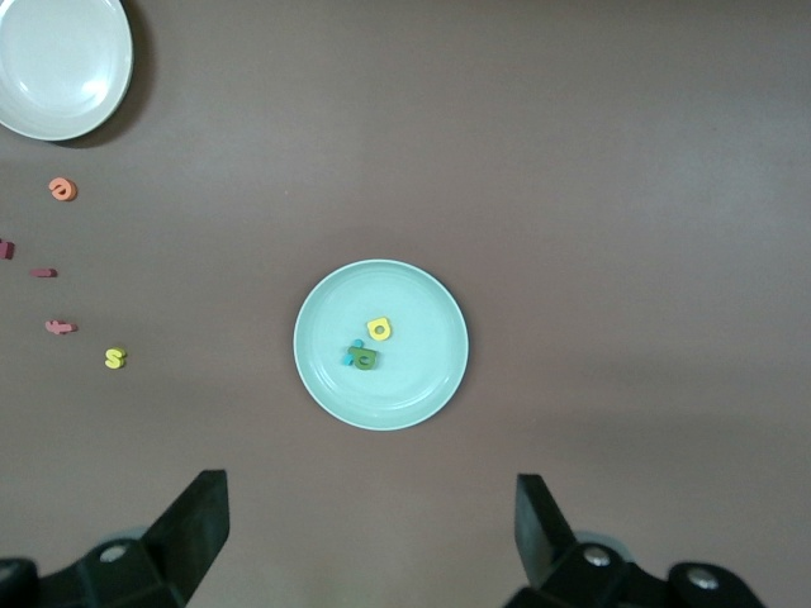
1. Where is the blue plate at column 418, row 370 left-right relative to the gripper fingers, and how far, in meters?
Right 0.027 m
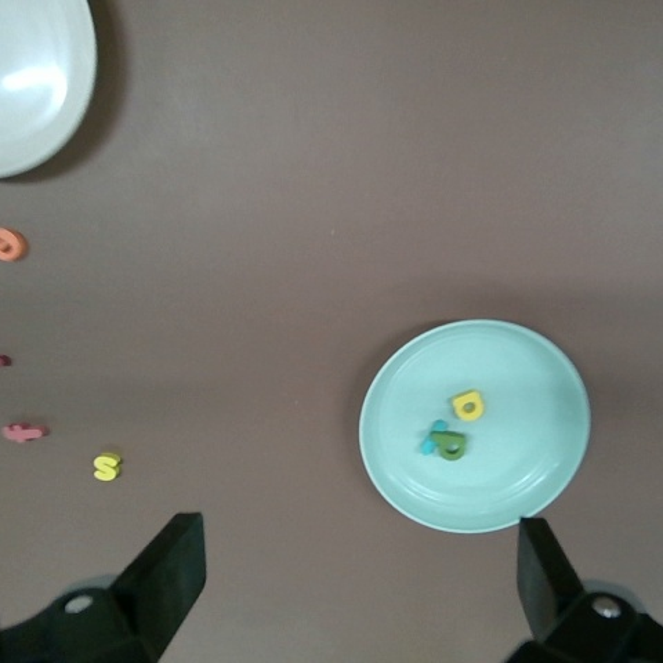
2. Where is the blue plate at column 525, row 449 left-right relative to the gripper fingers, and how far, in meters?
Right 0.127 m
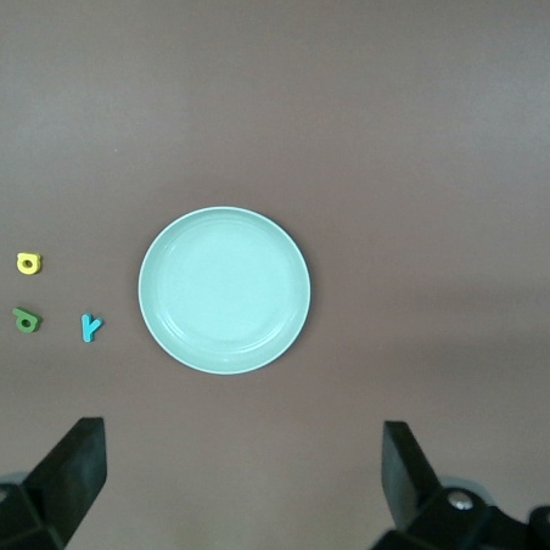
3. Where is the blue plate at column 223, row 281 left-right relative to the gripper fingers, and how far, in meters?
Left 0.052 m
